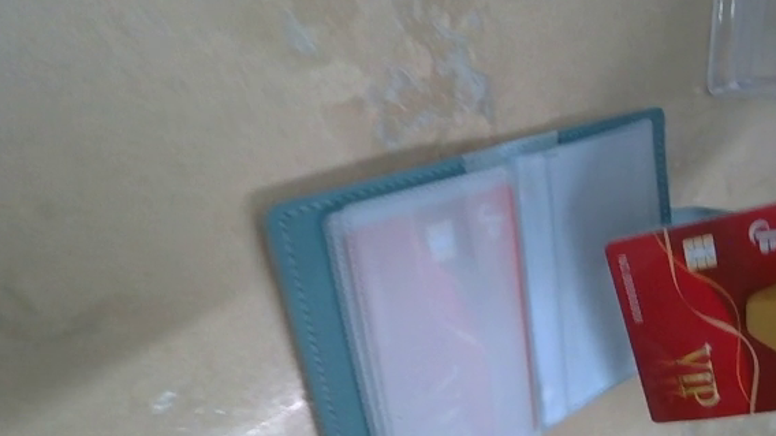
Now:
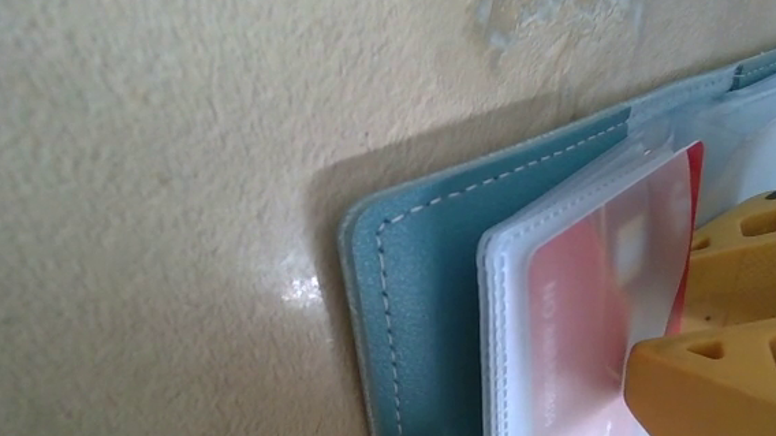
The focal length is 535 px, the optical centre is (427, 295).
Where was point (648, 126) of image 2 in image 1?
[511, 169]
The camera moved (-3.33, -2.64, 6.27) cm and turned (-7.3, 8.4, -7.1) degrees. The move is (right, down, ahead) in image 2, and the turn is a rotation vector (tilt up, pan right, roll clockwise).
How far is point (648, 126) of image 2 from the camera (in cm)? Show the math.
Match in image 1: (511, 169)
Lens distortion: small
Without the rotation = (511, 169) rotated by (7.3, -8.4, 7.1) degrees = (453, 104)
Disparity in x = 453 - 648 = -195 px
Pixels from centre = 453 - 427 = 26 px
Depth = (focal length * move right - pixels from centre * move ahead) / disparity = (535 * (-3.33) - 26 * 6.27) / (-195) = (-1781.55 - 163.02) / (-195) = -1944.57 / (-195) = 10.0 cm
